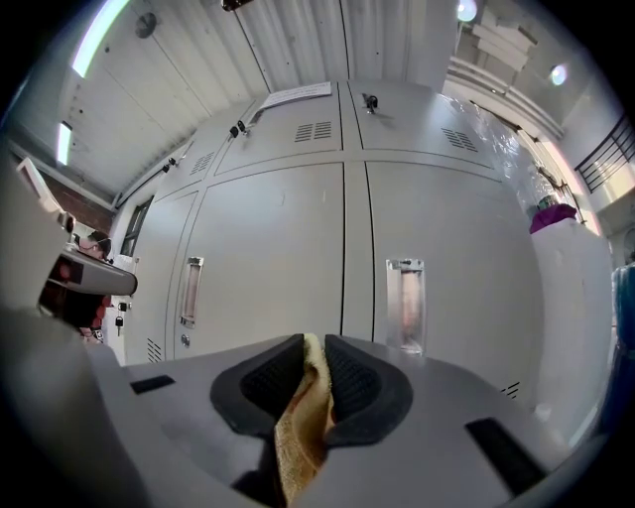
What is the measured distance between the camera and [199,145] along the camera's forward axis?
0.329 metres

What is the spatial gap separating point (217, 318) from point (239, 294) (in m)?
0.048

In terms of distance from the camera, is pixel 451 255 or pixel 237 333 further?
pixel 237 333

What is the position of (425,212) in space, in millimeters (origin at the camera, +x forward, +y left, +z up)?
(152, -128, 54)

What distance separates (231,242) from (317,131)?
24.5 centimetres

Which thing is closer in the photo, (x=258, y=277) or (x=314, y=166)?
(x=258, y=277)

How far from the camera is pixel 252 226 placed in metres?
0.190

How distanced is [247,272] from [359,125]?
30.9 centimetres

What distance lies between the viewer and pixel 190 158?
0.315 m

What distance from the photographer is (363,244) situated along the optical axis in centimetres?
15.6

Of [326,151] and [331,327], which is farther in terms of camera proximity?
[326,151]

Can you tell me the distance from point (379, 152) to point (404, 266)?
6.85 inches

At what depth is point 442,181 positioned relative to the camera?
158mm

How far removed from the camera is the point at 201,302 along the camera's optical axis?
0.175m

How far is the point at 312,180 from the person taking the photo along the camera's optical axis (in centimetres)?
19.3

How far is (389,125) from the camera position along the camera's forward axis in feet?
0.672

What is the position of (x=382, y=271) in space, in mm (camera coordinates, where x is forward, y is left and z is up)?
(145, -66, -13)
